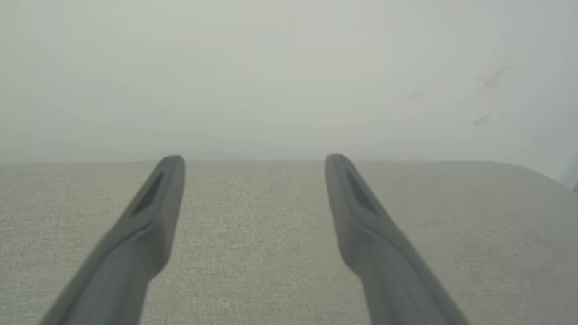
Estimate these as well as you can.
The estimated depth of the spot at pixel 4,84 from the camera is 456 millimeters.
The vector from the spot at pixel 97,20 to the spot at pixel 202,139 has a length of 237 millimeters.
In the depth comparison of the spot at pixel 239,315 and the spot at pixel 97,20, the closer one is the spot at pixel 239,315.
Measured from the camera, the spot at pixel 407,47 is 654 millimeters away.
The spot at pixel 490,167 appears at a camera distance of 607 millimeters.
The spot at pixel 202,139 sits 597 millimeters from the camera.
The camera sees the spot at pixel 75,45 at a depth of 465 millimeters.
